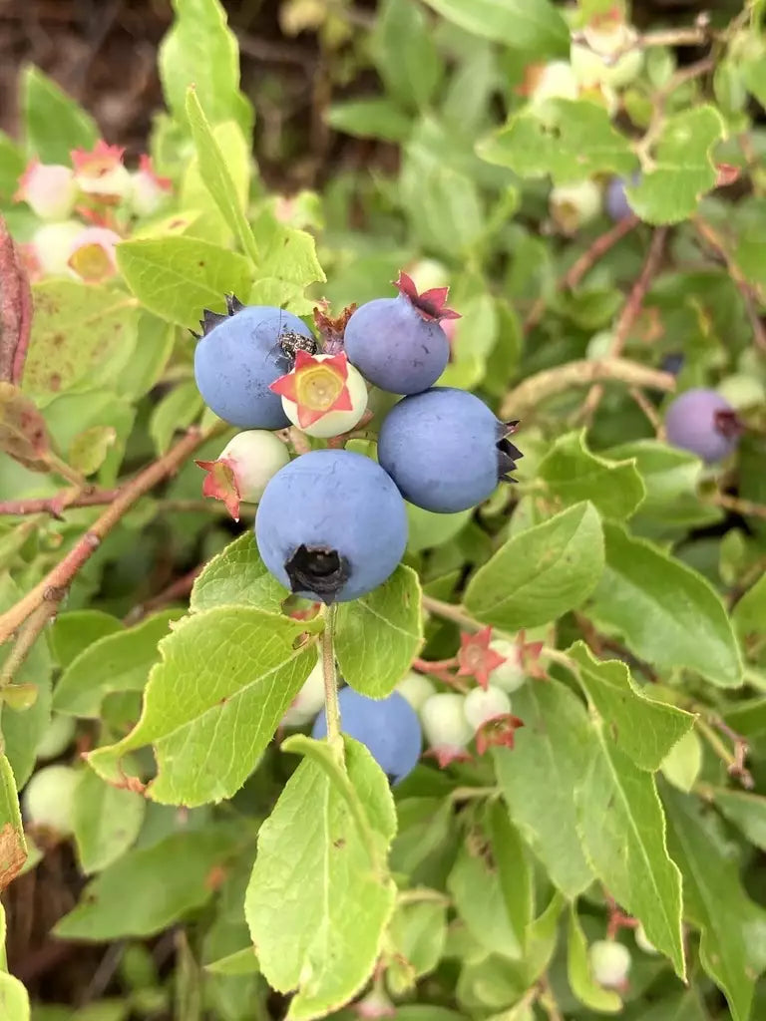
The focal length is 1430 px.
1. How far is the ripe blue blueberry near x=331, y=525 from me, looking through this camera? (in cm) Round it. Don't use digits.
Nine centimetres
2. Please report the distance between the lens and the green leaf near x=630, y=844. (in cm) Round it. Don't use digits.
Eleven centimetres
